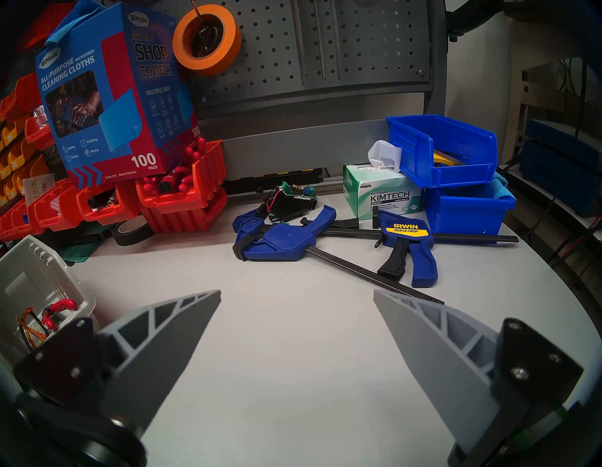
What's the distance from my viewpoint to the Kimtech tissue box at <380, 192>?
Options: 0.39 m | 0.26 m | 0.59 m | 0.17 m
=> 0.39 m
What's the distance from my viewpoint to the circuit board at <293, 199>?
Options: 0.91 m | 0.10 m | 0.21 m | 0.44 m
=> 0.44 m
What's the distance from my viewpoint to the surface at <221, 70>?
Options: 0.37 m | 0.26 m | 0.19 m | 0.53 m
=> 0.37 m
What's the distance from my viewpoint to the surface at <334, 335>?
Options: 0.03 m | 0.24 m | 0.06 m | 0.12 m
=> 0.24 m
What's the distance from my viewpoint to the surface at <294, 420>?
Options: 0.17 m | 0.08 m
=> 0.17 m
